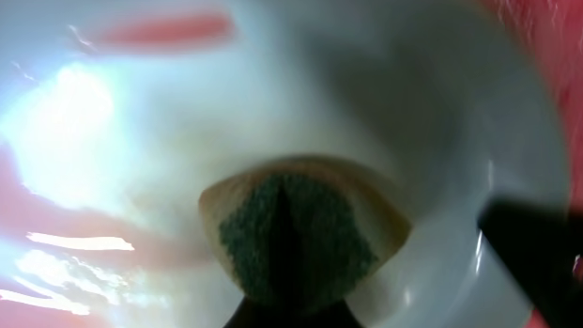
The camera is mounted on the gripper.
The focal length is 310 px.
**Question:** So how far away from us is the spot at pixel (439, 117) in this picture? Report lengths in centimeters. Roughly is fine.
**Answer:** around 8 cm

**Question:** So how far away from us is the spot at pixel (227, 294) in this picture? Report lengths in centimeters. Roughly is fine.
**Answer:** around 9 cm

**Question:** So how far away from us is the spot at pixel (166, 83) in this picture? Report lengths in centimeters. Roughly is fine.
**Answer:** around 7 cm

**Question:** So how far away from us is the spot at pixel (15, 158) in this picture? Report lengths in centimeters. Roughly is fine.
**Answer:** around 6 cm

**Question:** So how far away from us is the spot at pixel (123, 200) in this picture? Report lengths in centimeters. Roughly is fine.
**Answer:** around 8 cm

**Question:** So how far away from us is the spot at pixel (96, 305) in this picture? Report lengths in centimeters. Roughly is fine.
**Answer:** around 8 cm

